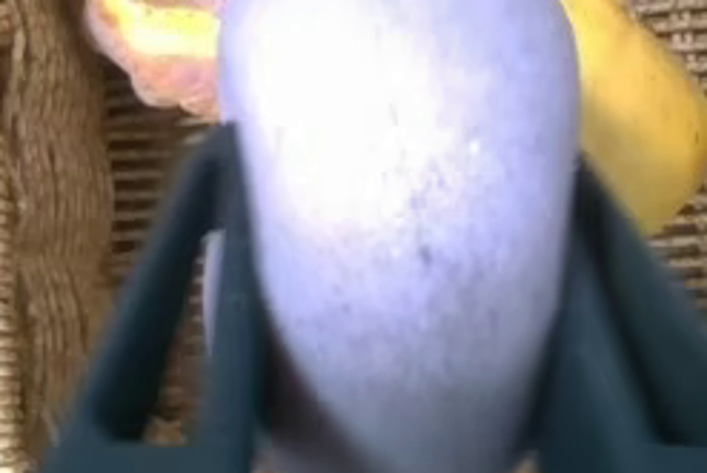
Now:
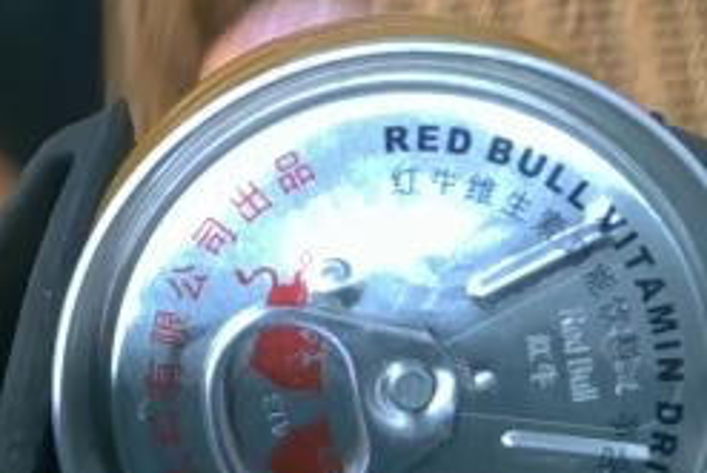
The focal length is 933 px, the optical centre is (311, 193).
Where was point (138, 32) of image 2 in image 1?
out of view
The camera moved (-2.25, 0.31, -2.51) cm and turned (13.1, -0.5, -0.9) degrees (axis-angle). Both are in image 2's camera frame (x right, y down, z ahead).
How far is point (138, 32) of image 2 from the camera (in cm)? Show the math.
In image 1: out of view, so can't triangulate
Estimated depth ≈ 22.6 cm
